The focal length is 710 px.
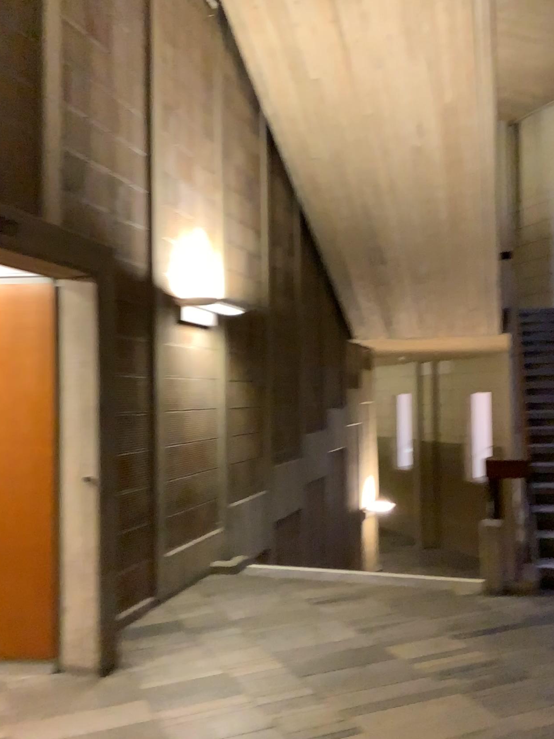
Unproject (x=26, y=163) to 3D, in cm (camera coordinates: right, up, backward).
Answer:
(-133, 109, -380)

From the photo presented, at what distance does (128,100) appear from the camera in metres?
4.98

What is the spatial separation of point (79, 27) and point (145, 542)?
11.0 ft

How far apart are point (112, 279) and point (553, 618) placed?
11.7 ft

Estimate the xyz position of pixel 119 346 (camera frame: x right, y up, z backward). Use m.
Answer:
(-1.05, 0.15, -4.76)

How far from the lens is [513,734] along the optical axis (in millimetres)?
2922

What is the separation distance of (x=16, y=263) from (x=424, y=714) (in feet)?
8.97

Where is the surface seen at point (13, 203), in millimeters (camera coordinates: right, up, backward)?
(-1358, 853, -3686)

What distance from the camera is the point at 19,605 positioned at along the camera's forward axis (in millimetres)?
3709

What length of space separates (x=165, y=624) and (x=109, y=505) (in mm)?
843

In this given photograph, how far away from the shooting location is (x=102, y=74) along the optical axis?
463 cm

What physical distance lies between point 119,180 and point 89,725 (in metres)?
3.32

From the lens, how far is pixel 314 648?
13.0ft

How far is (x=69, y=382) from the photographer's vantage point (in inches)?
146

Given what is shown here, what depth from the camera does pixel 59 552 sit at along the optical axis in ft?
12.1

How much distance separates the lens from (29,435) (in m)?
3.74

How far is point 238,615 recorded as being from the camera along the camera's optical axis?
4.64 meters
